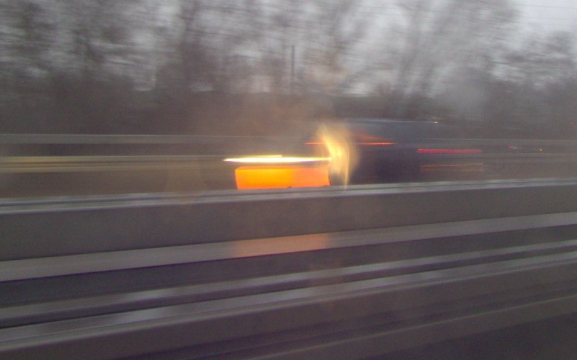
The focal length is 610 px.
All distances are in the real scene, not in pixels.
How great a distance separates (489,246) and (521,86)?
908 inches

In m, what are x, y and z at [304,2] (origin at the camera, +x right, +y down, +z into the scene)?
(0.74, -7.83, 27.21)

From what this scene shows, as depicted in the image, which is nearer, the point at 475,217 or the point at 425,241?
the point at 475,217

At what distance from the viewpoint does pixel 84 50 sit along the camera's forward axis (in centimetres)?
1710

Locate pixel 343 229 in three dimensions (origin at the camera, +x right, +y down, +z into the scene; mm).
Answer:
(281, 238, 3138)

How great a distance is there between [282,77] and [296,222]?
30.1 m

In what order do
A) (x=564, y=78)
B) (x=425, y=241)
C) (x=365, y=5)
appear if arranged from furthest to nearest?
(x=365, y=5) > (x=564, y=78) > (x=425, y=241)

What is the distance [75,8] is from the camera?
59.9 ft

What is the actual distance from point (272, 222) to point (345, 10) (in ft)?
105

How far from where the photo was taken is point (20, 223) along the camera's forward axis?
11625mm

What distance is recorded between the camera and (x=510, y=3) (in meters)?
35.0

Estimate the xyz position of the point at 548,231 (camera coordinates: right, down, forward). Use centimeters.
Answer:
(199, 37, 473)

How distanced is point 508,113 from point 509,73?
250cm

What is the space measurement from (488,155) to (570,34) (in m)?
11.1

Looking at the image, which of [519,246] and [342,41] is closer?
[519,246]

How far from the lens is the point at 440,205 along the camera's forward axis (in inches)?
134

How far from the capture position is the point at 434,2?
36078 millimetres

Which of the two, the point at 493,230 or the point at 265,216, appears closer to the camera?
the point at 265,216

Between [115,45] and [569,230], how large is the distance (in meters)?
15.5

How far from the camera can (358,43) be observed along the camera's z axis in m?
29.4

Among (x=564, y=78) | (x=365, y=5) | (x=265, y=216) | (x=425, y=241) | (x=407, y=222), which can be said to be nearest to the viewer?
(x=265, y=216)

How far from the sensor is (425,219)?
3.42 m

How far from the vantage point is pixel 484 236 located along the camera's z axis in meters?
3.97
